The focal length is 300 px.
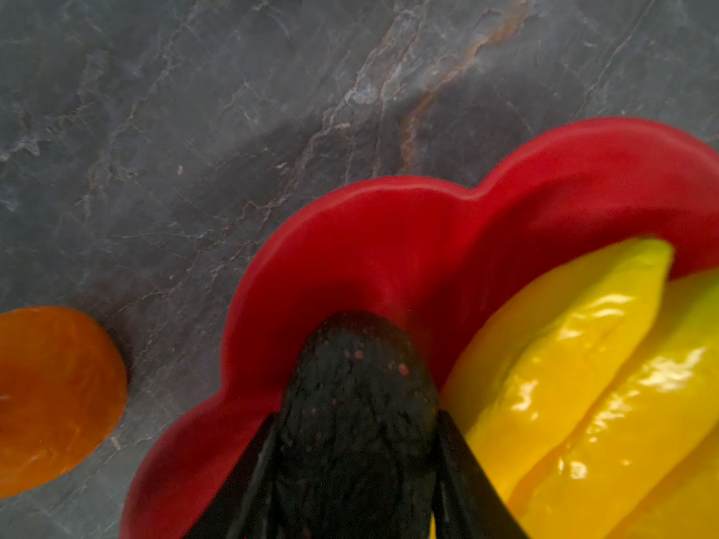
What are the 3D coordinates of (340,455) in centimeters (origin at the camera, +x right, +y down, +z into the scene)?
(-0.5, 4.1, 7.2)

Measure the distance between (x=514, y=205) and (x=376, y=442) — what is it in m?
0.077

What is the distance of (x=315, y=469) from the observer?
72 mm

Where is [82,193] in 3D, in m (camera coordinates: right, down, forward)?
(-0.125, -0.032, 0.131)

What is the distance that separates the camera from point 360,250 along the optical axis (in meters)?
0.097

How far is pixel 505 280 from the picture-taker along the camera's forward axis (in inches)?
4.67

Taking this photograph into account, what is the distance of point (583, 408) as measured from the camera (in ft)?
0.293

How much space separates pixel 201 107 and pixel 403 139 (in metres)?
0.090

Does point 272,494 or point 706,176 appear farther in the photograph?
point 706,176

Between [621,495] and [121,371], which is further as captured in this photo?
[121,371]

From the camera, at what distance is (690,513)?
0.309 ft

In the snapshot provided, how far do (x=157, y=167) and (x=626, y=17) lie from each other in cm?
21.7

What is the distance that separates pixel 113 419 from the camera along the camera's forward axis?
11.9 centimetres

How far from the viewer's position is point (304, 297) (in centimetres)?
9.7

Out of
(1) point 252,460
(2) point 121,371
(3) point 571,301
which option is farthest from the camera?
(2) point 121,371

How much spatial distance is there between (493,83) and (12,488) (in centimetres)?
23.6

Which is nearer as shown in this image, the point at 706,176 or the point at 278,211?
the point at 706,176

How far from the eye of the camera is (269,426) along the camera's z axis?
8.1 centimetres

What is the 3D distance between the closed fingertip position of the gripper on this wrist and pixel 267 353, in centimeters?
3.5

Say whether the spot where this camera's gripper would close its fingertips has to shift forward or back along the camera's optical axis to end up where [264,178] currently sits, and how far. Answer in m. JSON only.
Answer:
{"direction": "forward", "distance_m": 0.038}

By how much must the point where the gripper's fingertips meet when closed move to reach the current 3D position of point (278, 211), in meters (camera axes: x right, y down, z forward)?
(-0.033, -0.073, 0.040)

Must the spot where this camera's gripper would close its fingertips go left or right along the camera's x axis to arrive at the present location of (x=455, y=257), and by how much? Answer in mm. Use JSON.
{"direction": "right", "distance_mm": 38}

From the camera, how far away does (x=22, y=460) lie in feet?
0.329

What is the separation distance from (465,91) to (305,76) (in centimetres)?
7.1

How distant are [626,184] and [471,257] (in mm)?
49

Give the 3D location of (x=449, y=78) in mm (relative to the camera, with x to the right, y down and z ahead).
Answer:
(40, -79, 133)

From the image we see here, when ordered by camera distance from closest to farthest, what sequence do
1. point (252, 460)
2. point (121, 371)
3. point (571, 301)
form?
point (252, 460)
point (571, 301)
point (121, 371)
